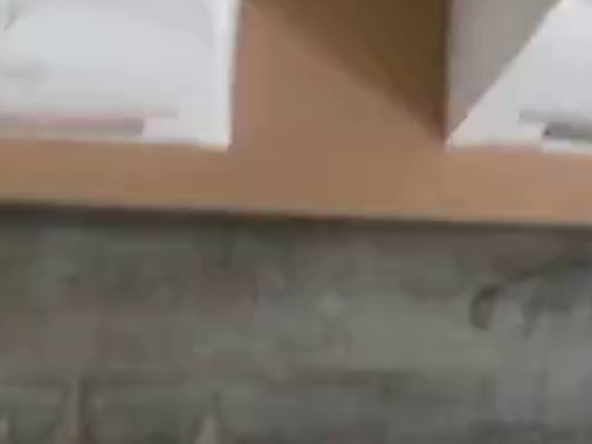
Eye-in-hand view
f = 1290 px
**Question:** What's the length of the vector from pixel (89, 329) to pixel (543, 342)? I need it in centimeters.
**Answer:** 17.5 centimetres

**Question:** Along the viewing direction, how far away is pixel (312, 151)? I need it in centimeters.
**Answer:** 43.4 centimetres

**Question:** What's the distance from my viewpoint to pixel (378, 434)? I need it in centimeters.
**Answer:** 49.3 centimetres

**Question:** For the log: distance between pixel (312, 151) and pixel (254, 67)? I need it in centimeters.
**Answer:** 3.3 centimetres

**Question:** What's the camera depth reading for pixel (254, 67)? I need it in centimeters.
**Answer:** 43.7 centimetres

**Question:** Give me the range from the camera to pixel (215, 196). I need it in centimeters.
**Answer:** 43.2 centimetres

